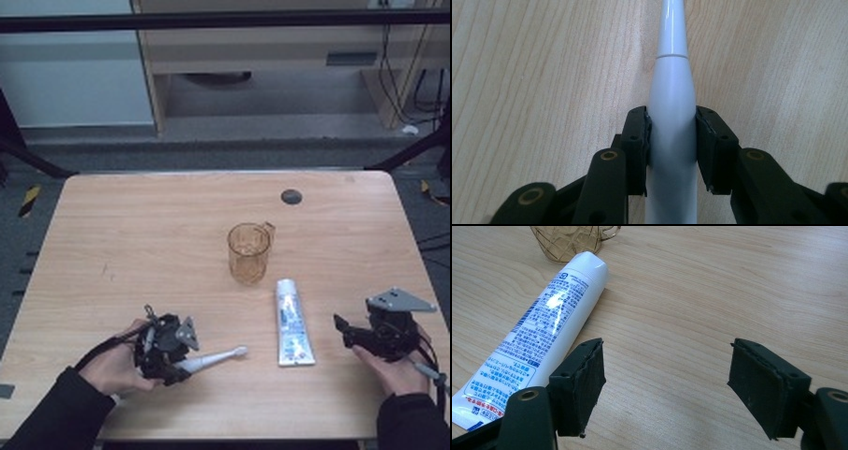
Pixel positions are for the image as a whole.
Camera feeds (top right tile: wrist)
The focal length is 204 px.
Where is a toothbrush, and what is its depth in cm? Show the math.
Pixel: (671, 140)
Opposite edges: (647, 111), (695, 112)
Size in pixels = √((695 − 647)² + (112 − 111)²) = 48 px
Actual size ≈ 2.1 cm
Depth = focal length × actual size ÷ size in pixels = 204 × 2.1 ÷ 48 = 8.9 cm
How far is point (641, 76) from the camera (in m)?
0.11
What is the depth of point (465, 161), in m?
0.11
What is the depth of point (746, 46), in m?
0.11
